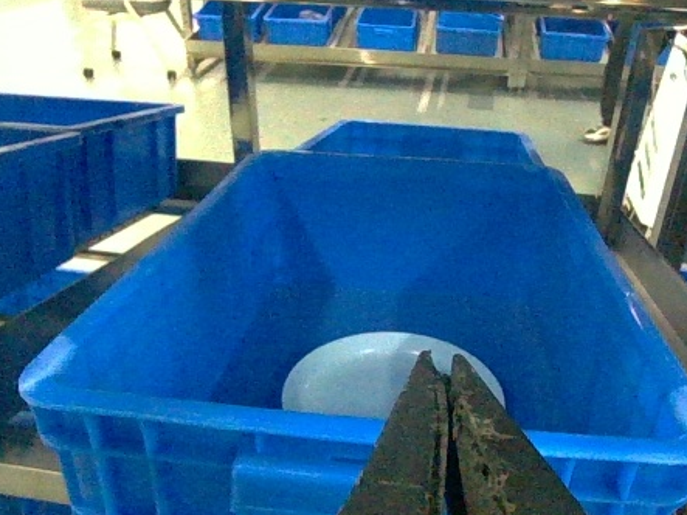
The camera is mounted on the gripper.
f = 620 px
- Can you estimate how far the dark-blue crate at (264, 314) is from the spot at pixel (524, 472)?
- Approx. 0.605 metres.
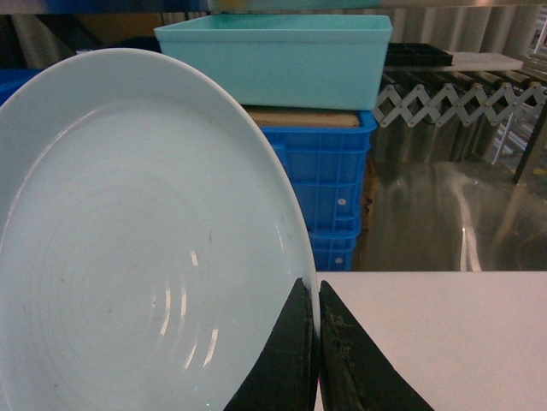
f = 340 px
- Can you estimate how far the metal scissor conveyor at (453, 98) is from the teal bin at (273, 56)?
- Approx. 1.002 metres.
